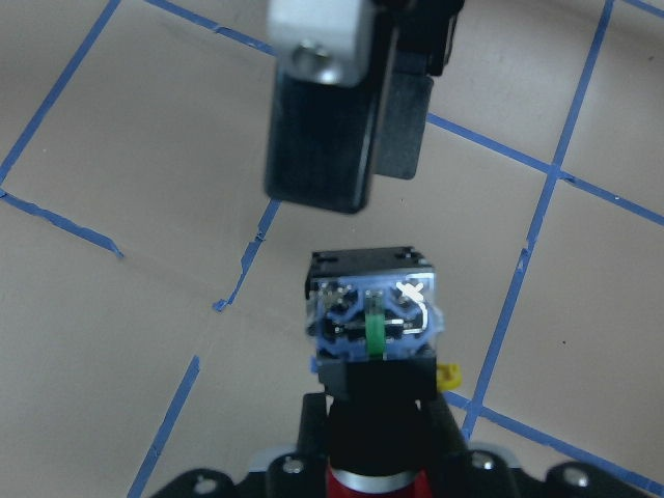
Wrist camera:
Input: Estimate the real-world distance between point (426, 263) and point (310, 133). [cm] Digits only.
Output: 4.6
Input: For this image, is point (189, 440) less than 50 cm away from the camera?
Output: yep
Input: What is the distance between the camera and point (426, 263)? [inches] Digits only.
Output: 5.1
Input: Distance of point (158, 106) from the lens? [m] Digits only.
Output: 0.468
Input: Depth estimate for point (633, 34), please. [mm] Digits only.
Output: 531
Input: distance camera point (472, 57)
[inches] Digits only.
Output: 20.0
